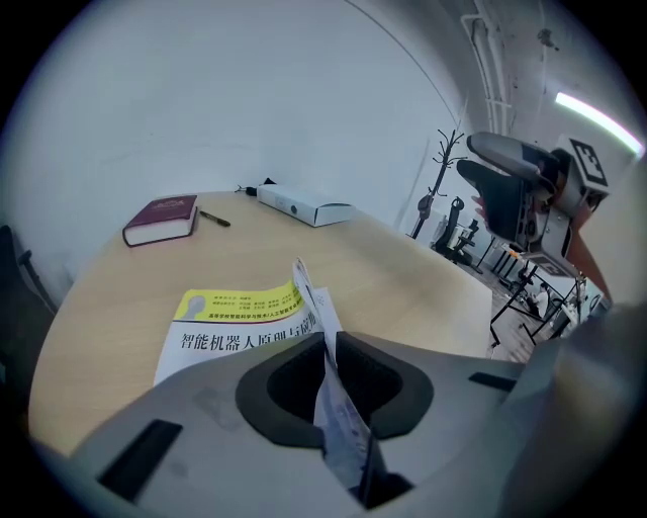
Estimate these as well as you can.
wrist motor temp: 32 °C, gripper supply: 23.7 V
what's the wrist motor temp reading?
The wrist motor is reading 32 °C.
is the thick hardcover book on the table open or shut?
shut
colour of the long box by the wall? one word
White
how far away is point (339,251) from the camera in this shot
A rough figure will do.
Around 35 centimetres.
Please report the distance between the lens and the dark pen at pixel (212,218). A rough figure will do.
Approximately 35 centimetres.
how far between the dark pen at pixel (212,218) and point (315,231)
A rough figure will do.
Just about 29 centimetres.
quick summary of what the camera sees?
A gripper is pinching some paper over a round-edged wooden table that also holds a thick book, a pen and a box, with a second gripper-like device and some office furniture off to the right.
